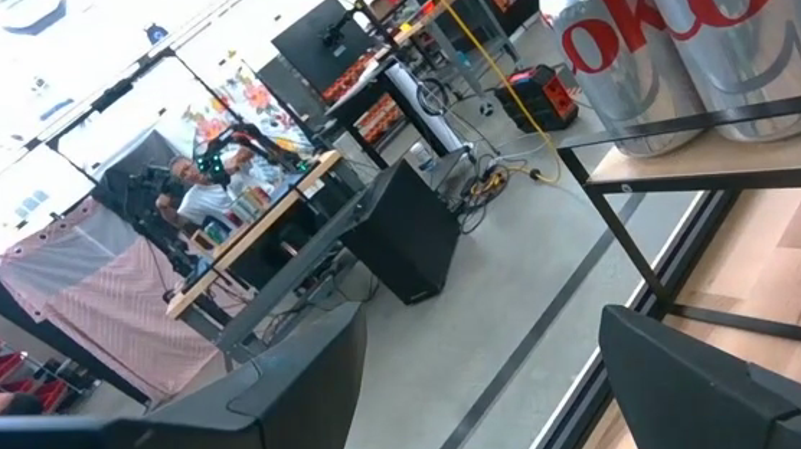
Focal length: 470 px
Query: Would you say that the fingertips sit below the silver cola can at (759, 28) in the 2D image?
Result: Yes
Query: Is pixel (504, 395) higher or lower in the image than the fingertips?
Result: Lower
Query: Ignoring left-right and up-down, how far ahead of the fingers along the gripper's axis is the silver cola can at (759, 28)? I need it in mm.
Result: Approx. 121 millimeters
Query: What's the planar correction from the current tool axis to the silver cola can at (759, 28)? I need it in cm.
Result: Right by 12.5 centimeters; up by 7.4 centimeters
